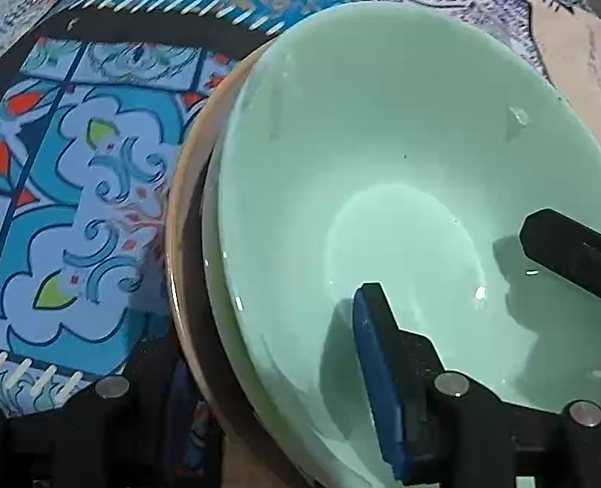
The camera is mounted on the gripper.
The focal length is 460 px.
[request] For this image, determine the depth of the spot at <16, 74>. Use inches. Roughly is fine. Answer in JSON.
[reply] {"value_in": 7}
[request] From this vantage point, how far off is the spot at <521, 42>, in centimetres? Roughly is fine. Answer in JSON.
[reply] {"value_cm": 32}
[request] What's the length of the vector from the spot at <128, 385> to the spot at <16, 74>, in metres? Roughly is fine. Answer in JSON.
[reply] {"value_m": 0.19}
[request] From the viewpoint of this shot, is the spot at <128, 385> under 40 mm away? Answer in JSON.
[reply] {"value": false}
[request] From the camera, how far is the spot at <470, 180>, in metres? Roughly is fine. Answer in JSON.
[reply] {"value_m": 0.16}
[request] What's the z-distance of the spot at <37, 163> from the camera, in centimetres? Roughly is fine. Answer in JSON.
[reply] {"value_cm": 17}
